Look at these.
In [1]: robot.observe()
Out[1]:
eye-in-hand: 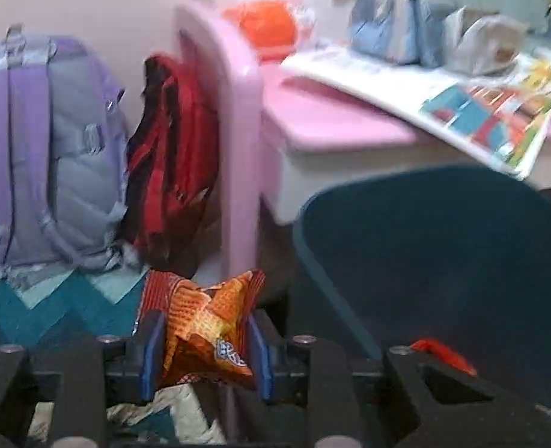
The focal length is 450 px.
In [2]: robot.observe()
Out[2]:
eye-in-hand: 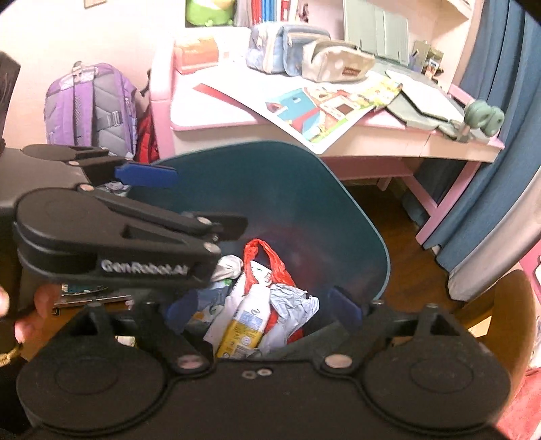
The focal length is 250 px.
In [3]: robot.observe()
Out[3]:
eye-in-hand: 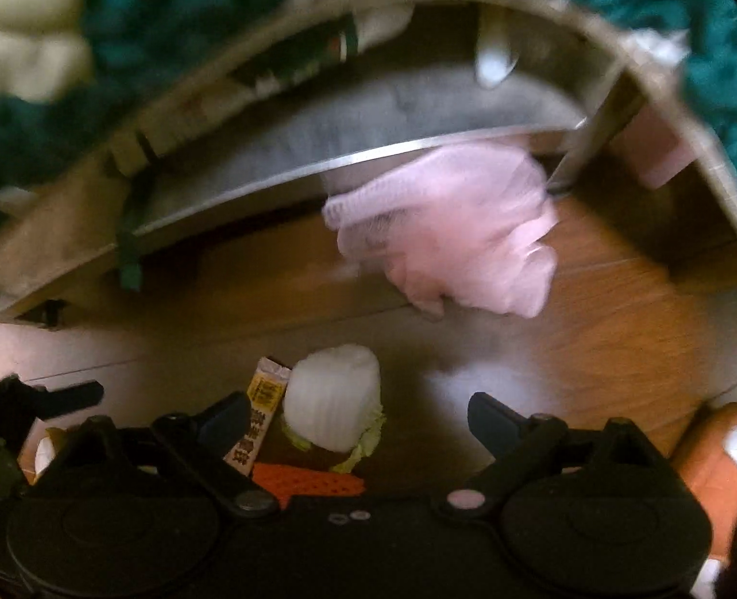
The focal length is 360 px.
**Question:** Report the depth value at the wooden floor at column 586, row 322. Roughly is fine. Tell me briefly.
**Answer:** The wooden floor at column 586, row 322 sits about 24 cm away.

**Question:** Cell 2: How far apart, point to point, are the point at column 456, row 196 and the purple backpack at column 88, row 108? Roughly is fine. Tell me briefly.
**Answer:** The distance is about 146 cm.

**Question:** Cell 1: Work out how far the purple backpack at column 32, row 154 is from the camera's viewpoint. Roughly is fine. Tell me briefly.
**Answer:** 68 cm, roughly.

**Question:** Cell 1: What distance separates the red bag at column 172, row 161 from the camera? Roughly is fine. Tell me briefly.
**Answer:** The red bag at column 172, row 161 sits about 68 cm away.

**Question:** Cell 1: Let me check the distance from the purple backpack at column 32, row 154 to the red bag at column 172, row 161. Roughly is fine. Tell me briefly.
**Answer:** Close to 25 cm.

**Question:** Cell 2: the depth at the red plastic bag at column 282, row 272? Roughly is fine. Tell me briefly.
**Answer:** Somewhere near 41 cm.

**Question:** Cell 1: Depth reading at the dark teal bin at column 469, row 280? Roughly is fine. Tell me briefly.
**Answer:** Looks like 38 cm.

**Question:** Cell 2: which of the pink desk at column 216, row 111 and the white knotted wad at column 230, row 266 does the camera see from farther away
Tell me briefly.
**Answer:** The white knotted wad sits farther back.

